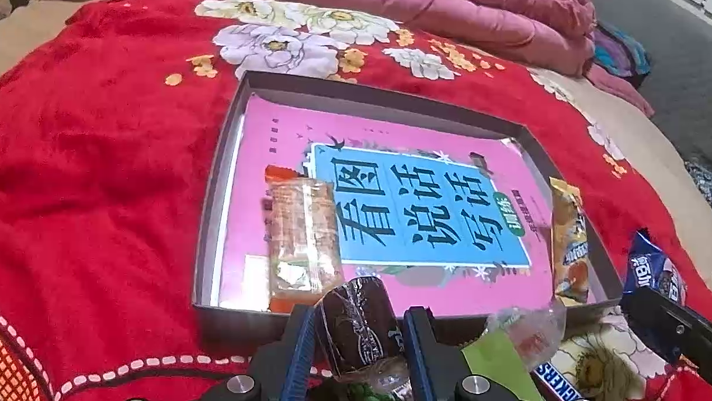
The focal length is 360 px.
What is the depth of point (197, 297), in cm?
14.5
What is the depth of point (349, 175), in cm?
27.3
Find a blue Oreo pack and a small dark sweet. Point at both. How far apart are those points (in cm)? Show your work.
Blue Oreo pack: pixel (653, 269), depth ≈ 16.3 cm
Small dark sweet: pixel (358, 329), depth ≈ 11.0 cm
Offset across the image ≈ 17.6 cm
Depth offset = 16.3 − 11.0 = 5.3 cm
Total distance = √(offset across the image² + depth offset²) = √(17.6² + 5.3²) = 18.4 cm
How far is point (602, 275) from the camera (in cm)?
25.7
